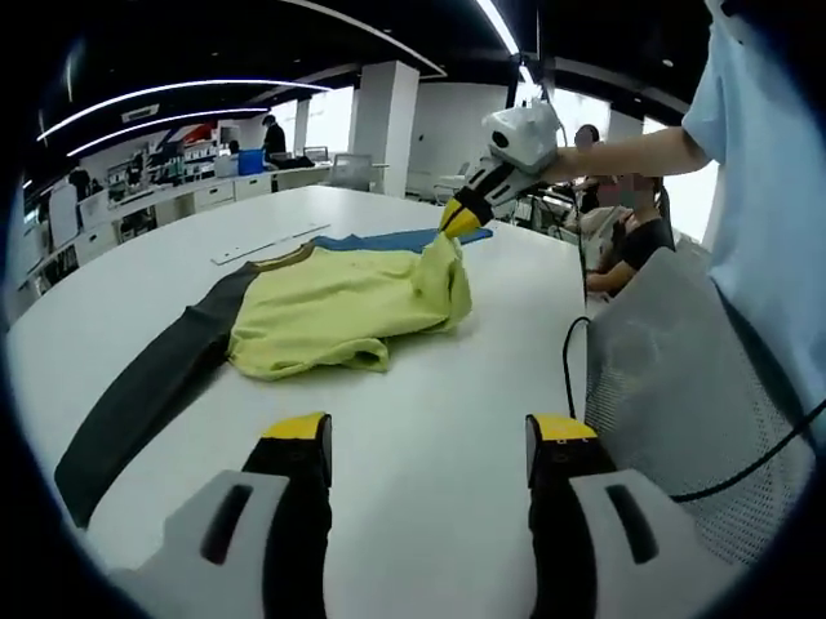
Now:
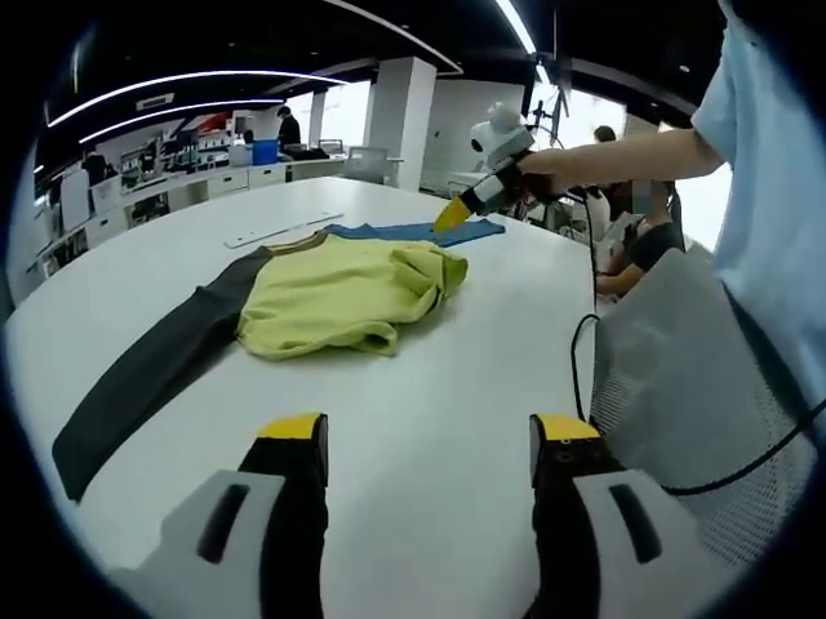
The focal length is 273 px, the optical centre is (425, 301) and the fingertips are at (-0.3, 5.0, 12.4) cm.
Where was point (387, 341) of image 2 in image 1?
[378, 357]
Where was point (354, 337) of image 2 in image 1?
[344, 355]
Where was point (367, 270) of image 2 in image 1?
[355, 283]
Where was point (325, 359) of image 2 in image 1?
[318, 378]
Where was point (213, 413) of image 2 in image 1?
[210, 436]
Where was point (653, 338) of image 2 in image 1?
[648, 334]
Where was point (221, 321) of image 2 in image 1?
[212, 343]
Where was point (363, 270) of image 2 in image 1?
[351, 283]
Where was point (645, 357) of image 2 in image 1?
[641, 352]
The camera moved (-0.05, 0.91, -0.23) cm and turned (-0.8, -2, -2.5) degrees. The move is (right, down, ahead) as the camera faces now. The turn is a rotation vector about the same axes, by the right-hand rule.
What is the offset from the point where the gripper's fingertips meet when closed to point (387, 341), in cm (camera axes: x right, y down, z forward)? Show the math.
Same point in image 1: (378, 357)
Lens distortion: small
Without the rotation = (378, 357) rotated by (0.8, 2, 2.5) degrees = (386, 351)
Parallax in y = 351 - 341 = 10 px
Pixels from centre = 351 - 301 = 50 px
Depth = (focal length * move down - pixels from centre * move ahead) / parallax = (273 * 0.91 - 50 * (-0.23)) / 10 = (248.43 - (-11.5)) / 10 = 259.93 / 10 = 26.0 cm
Right of the camera = (x - centre x) * depth / focal length = (387 - 425) * 26.0 / 273 = -3.6 cm
Down from the camera = (y - centre y) * depth / focal length = (341 - 301) * 26.0 / 273 = 3.8 cm
From the fingertips = (right, down, depth) - fingertips = (-3.6, 3.8, 26.0) - (-0.3, 5.0, 12.4) = (-3.3, -1.2, 13.6) cm
Between the fingers? no
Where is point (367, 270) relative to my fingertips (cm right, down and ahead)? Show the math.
Same point in image 1: (355, 283)
Lens distortion: small
Without the rotation = (355, 283) rotated by (0.8, 2, 2.5) degrees = (366, 277)
Parallax in y = 277 - 270 = 7 px, too small to triangulate
Depth ≈ 35.7 cm
Right of the camera ≈ -7.8 cm
Down from the camera ≈ -4.2 cm
From the fingertips = (right, down, depth) - fingertips = (-7.8, -4.2, 35.7) - (-0.3, 5.0, 12.4) = (-7.5, -9.2, 23.3) cm
Between the fingers? no
